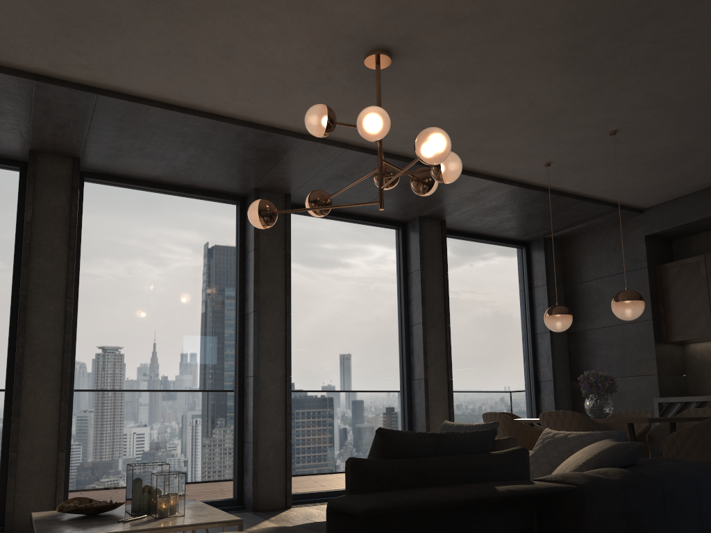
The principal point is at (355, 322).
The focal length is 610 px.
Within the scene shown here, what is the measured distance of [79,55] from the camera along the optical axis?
3.78 meters

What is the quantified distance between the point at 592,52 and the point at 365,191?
263 centimetres

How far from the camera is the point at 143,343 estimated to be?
18.0 feet

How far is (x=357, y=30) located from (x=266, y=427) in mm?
3473

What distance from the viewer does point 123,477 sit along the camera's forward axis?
5.24 meters

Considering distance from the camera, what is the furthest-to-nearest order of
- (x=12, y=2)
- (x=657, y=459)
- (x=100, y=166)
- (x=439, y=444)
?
(x=100, y=166) > (x=12, y=2) > (x=657, y=459) > (x=439, y=444)

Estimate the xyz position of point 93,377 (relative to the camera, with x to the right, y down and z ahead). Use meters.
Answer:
(-2.24, 0.47, 5.23)

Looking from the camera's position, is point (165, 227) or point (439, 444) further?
point (165, 227)

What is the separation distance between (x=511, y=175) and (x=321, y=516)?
3.57 metres

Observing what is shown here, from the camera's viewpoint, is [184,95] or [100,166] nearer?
[184,95]

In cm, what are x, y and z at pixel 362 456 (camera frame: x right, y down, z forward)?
(7, 139, 638)

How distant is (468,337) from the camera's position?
23.9ft

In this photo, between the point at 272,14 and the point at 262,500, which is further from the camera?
the point at 262,500

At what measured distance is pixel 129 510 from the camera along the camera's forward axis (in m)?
3.33

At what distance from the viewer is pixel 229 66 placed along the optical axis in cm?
393

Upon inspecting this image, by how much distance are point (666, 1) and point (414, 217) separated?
3680mm

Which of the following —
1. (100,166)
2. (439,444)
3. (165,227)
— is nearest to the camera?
(439,444)

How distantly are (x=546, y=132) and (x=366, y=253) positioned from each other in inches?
95.9

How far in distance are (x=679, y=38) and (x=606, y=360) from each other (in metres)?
4.21

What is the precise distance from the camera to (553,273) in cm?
776

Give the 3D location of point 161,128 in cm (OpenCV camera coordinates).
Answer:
(-147, -147, 465)

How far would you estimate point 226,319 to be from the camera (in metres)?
5.87

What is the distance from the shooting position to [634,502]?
7.31 feet
